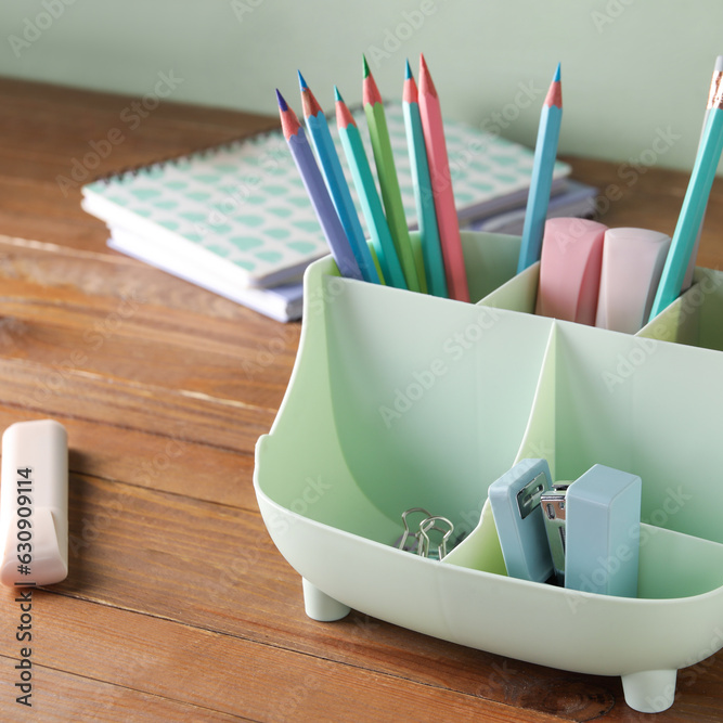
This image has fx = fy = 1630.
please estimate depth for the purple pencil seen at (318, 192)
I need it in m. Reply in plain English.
In camera coordinates, the purple pencil seen at (318, 192) has a depth of 0.594 meters.

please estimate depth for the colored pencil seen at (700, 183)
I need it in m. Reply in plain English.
In camera coordinates, the colored pencil seen at (700, 183) has a depth of 0.580 meters.

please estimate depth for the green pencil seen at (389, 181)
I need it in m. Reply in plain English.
In camera coordinates, the green pencil seen at (389, 181) has a depth of 0.622 meters.

